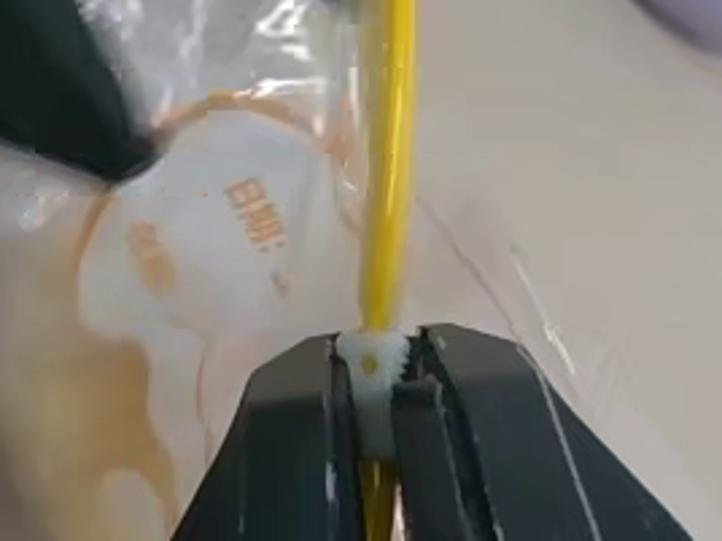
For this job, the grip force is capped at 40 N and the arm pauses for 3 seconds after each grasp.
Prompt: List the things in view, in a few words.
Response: Dark gripper jaws, white piece, yellow strip, clear plastic with orange print, pale surface

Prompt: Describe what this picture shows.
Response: Dark gripper jaws hold a small white piece on a bright yellow strip, beside clear plastic with orange printing over a pale surface.

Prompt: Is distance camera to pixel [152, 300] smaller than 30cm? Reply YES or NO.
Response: YES

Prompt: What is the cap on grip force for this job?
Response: The grip force is capped at 40 N.

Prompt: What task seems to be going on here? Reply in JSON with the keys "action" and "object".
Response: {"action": "gripping", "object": "small white piece on a yellow strip"}

